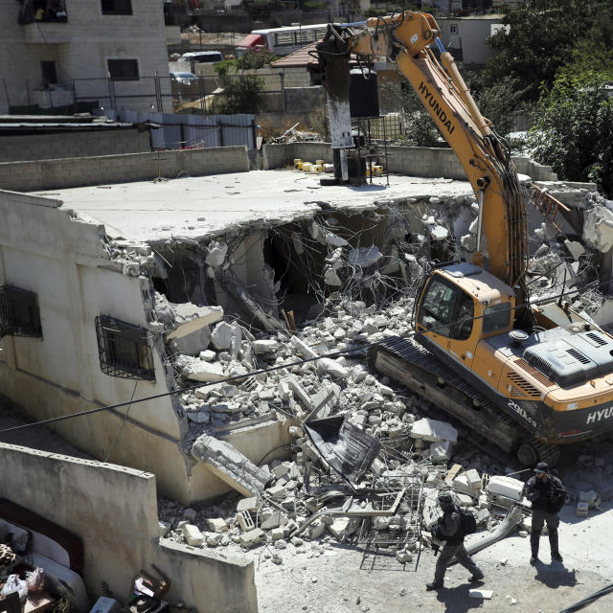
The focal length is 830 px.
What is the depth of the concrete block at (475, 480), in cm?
1184.4
